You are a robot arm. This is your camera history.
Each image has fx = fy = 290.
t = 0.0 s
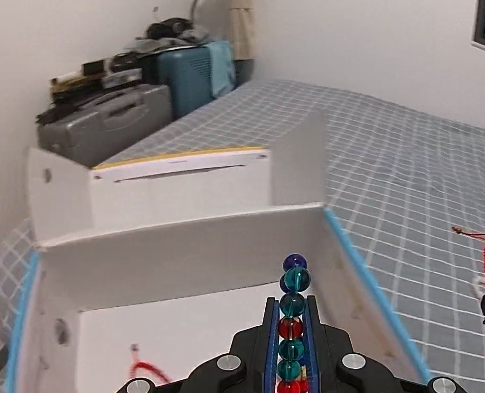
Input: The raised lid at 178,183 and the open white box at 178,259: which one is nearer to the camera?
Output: The open white box.
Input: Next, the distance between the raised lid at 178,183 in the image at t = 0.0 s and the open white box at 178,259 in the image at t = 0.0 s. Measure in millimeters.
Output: Roughly 225 mm.
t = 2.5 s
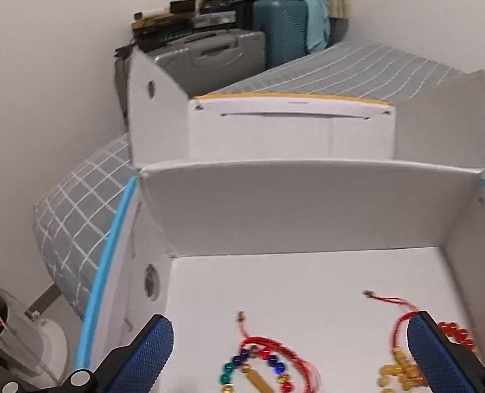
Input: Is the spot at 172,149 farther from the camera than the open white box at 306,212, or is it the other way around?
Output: The spot at 172,149.
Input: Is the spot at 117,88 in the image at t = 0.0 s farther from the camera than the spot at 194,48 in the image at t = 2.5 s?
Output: Yes.
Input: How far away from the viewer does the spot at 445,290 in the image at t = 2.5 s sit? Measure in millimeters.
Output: Roughly 251 mm.
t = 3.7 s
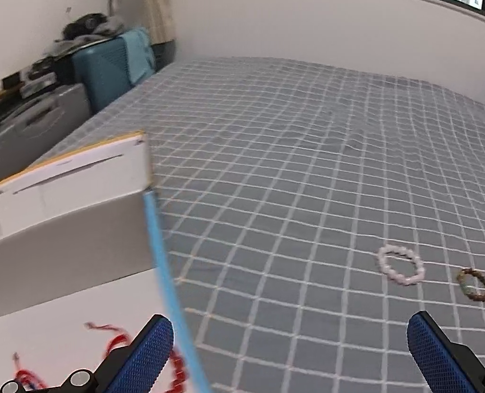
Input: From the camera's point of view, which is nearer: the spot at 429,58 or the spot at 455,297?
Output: The spot at 455,297.
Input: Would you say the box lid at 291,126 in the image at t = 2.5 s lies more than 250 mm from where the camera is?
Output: Yes.
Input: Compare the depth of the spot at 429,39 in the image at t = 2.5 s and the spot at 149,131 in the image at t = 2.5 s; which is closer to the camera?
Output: The spot at 149,131 in the image at t = 2.5 s.
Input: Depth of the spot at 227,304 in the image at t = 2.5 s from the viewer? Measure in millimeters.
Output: Roughly 270 mm.
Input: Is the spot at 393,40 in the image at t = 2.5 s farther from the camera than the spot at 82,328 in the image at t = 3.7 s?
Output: Yes.
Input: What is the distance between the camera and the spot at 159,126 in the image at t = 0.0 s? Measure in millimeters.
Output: Roughly 1003 mm.
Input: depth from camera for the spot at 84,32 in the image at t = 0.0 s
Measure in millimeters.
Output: Roughly 821 mm.
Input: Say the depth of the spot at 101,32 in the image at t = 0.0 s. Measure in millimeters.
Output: Roughly 881 mm.
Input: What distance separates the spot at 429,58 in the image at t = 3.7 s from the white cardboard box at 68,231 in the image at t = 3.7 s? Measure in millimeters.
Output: Roughly 1247 mm.
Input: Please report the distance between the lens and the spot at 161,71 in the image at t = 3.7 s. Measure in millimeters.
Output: Roughly 1151 mm.
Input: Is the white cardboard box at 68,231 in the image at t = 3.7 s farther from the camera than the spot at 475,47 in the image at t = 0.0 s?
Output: No.
